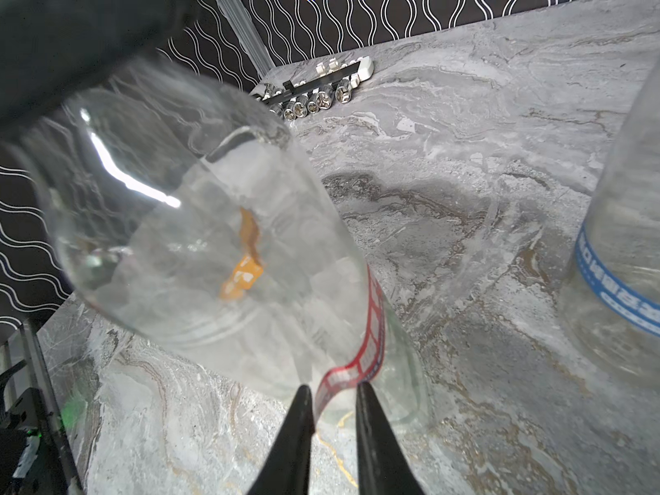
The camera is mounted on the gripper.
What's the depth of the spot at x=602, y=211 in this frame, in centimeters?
It's about 10.8cm away.
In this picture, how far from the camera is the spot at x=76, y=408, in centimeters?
About 33.4cm from the camera.
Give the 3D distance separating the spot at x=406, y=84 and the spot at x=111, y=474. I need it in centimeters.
Estimated: 54.5cm.
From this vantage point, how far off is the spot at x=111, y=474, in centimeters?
Approximately 26.6cm.
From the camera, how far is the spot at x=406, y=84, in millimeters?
The depth is 402mm.
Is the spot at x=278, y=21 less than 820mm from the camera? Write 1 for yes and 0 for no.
1
